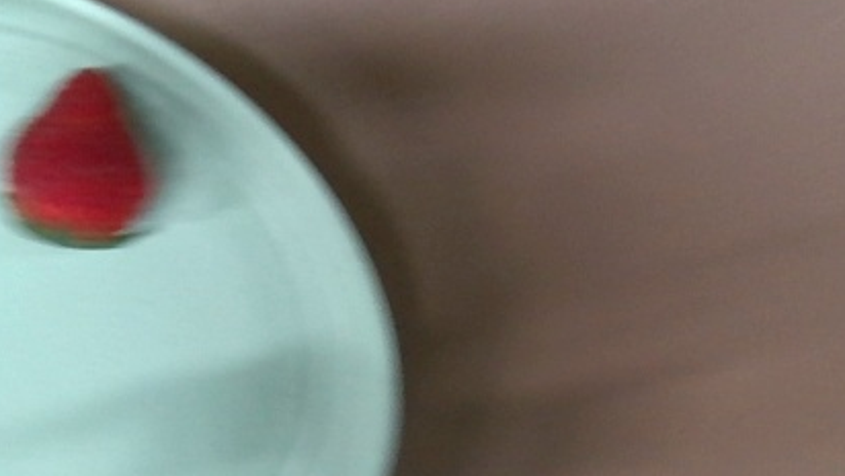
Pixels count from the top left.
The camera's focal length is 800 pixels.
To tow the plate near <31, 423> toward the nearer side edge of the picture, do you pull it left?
yes
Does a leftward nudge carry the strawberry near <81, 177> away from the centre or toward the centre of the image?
away from the centre
